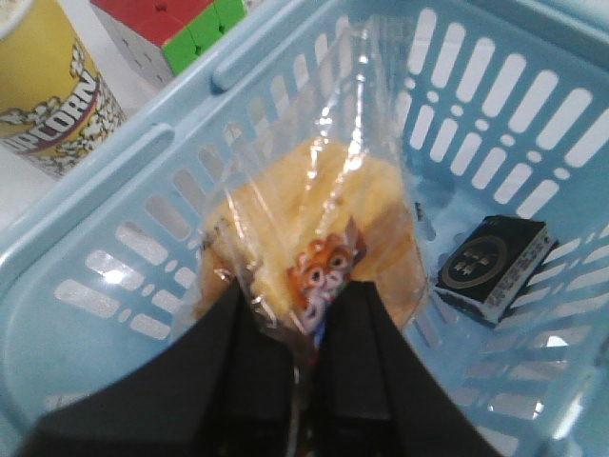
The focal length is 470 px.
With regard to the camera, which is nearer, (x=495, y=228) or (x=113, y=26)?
(x=495, y=228)

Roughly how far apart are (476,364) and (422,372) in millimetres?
253

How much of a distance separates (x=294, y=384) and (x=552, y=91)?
235 mm

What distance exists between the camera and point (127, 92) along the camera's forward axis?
1.463ft

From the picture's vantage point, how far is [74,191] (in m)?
0.20

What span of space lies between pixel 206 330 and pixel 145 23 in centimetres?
34.4

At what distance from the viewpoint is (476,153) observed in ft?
1.10

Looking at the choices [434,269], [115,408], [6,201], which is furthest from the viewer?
[6,201]

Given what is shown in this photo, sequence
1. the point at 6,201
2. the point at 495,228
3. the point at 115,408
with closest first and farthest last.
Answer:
1. the point at 115,408
2. the point at 495,228
3. the point at 6,201

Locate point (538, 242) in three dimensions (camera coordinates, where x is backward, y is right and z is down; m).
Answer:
(-0.311, 0.154, 0.023)

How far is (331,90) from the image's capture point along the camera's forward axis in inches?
5.87

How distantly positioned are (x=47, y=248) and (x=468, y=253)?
26.4 cm

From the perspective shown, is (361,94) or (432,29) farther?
(432,29)

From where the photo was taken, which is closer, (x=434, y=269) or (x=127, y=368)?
(x=127, y=368)

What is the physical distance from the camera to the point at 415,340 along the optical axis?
338 mm

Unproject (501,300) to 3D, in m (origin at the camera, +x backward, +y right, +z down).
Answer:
(-0.304, 0.127, 0.060)

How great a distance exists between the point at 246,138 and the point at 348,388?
0.691ft

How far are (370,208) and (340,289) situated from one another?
0.03 metres

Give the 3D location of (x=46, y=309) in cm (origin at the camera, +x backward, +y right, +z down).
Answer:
(-21.7, -12.0, 4.7)

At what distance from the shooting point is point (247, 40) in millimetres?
234

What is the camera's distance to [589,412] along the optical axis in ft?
0.53

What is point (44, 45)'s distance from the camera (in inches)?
11.51

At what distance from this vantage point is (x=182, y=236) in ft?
0.92
